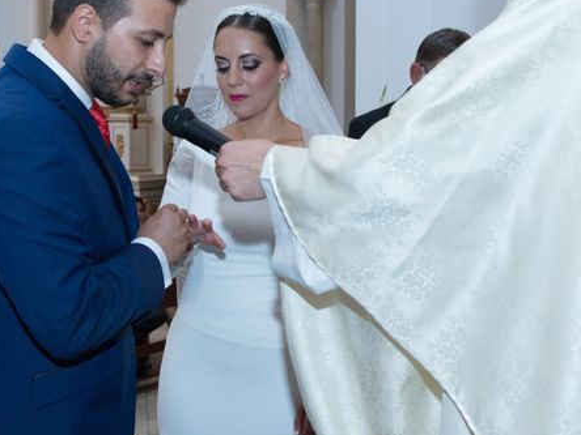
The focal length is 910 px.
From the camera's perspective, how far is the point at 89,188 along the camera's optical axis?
179 centimetres

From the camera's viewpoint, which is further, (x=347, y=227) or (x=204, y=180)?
(x=204, y=180)

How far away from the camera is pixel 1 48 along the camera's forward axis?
12.5 metres

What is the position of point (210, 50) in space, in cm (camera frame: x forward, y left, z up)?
(311, 28, 58)

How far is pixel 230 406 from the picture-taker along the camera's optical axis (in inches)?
103

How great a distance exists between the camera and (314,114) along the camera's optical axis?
3073mm

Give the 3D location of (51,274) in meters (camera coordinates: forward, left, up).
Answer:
(1.64, 0.43, -0.10)

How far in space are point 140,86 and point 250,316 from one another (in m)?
0.93

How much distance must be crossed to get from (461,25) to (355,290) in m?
2.51

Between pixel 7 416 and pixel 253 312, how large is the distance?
1.01 metres

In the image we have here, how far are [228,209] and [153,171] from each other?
8192 millimetres

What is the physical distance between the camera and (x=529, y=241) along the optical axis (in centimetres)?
141

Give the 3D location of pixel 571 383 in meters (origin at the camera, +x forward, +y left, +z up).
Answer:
(1.40, -0.43, -0.25)

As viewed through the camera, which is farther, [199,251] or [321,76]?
[321,76]

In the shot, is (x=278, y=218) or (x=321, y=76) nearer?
(x=278, y=218)

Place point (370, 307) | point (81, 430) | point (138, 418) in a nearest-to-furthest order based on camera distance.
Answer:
1. point (370, 307)
2. point (81, 430)
3. point (138, 418)

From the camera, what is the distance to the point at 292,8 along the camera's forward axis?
9.57 m

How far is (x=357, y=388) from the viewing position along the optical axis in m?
1.68

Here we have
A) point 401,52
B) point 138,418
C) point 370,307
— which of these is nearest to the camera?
point 370,307

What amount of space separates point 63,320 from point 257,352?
105 centimetres

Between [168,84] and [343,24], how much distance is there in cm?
224

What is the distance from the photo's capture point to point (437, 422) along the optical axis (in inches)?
64.5

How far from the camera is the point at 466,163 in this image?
142 centimetres
